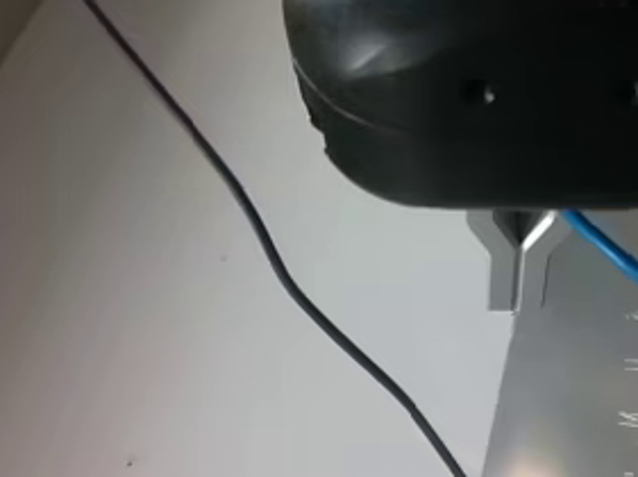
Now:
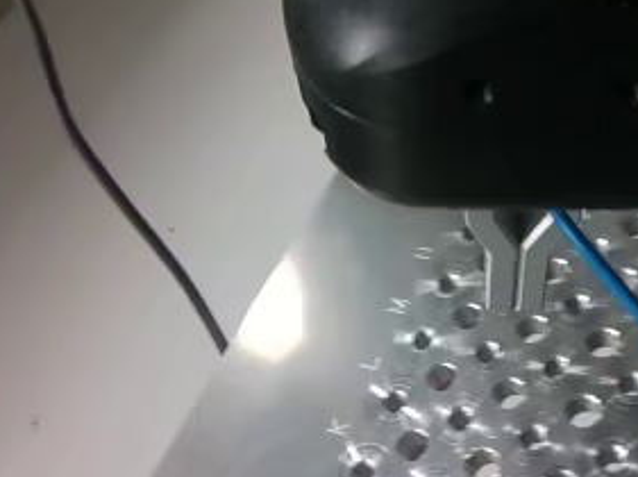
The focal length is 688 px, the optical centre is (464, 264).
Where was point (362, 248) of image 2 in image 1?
[572, 363]
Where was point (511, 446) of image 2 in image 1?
out of view
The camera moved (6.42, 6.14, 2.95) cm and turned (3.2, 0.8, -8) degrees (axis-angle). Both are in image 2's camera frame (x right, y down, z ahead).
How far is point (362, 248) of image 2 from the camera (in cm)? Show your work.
In image 1: (572, 363)
Lens distortion: small
Corrected for the turn = (572, 363) rotated by (-3.2, -0.8, 8) degrees = (546, 416)
Shift in x = 546 − 362 = 184 px
Pixels from centre = 546 − 464 = 82 px
Depth = (focal length × move right − pixels from centre × move ahead) / shift = (688 × 6.42 − 82 × 2.95) / 184 = (4416.96 − 241.9) / 184 = 4175.06 / 184 = 22.7 cm
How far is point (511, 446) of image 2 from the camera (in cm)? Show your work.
In image 1: out of view, so can't triangulate
Depth by eye ≈ 17.3 cm
